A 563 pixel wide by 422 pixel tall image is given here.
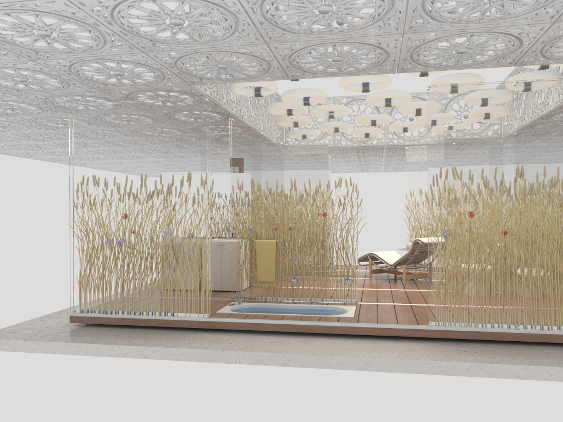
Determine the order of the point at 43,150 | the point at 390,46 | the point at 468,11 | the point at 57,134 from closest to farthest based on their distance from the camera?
the point at 468,11 < the point at 390,46 < the point at 57,134 < the point at 43,150

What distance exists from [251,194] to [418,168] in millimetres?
4607

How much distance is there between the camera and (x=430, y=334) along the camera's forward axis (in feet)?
17.3

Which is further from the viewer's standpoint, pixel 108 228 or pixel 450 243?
pixel 108 228

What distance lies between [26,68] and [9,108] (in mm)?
2322

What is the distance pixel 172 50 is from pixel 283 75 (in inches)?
53.5

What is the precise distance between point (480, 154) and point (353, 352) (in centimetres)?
246

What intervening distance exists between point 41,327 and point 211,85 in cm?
380

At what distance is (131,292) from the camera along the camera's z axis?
591 cm

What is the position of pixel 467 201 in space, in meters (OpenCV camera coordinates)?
(1.97, -0.10, 5.18)

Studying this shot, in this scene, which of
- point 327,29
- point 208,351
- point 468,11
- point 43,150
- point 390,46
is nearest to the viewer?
point 468,11

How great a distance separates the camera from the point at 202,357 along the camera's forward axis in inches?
198

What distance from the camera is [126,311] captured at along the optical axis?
5923 mm

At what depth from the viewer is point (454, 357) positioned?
184 inches

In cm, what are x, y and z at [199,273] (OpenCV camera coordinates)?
(-97, 74, 575)

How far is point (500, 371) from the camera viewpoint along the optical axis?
4.48 metres

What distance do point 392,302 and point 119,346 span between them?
3.59 meters

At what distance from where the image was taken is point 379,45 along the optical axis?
4535mm

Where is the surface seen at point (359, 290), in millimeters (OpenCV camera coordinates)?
(1229, 1264, 7703)

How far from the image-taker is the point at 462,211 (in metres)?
5.19

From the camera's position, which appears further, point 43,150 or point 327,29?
point 43,150

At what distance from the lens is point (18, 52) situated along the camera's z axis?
468cm

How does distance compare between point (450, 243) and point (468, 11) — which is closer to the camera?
point (468, 11)
